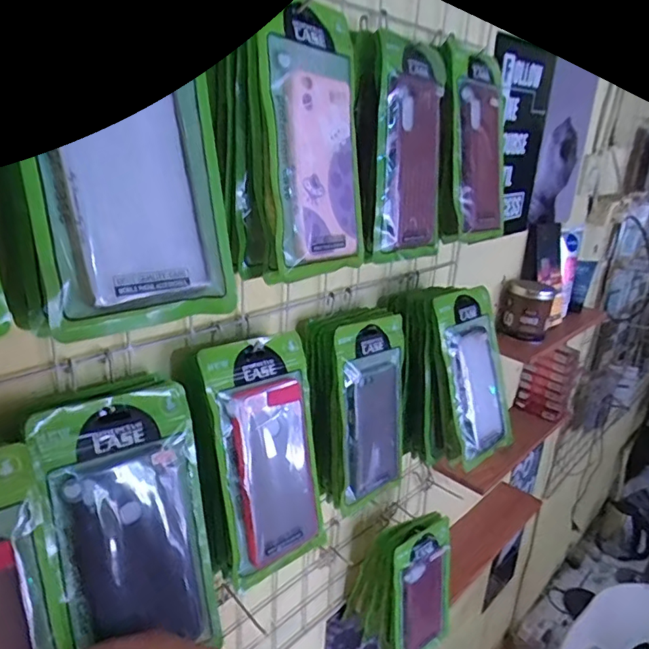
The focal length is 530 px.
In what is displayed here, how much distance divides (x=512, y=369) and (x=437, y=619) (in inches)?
20.27

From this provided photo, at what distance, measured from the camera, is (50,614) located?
1.097ft

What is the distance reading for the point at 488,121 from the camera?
1.887 ft

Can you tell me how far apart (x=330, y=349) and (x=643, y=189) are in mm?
1024

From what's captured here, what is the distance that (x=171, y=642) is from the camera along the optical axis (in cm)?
33.4

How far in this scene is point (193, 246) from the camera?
32.0 centimetres

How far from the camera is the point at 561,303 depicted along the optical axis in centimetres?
101.2

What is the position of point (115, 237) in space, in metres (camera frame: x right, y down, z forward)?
(-0.114, -0.048, 0.289)

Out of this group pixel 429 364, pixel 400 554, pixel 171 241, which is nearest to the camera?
pixel 171 241

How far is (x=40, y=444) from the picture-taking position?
1.127 feet

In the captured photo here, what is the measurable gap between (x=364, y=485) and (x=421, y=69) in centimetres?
43.4

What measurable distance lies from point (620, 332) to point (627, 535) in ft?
3.728

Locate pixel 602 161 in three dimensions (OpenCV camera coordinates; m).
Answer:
(0.529, -0.310, 1.010)

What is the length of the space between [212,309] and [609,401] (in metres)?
1.522

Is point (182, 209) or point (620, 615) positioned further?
point (620, 615)

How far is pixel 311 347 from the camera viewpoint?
0.570 metres

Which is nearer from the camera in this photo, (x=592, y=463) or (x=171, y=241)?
(x=171, y=241)

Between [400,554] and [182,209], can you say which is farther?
[400,554]

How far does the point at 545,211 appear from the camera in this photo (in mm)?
947

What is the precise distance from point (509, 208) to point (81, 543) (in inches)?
30.19

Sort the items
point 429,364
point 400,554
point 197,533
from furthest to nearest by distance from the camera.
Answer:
point 400,554 → point 429,364 → point 197,533

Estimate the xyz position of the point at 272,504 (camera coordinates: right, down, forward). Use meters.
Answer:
(-0.047, 0.162, 0.478)

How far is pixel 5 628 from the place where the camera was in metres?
0.314
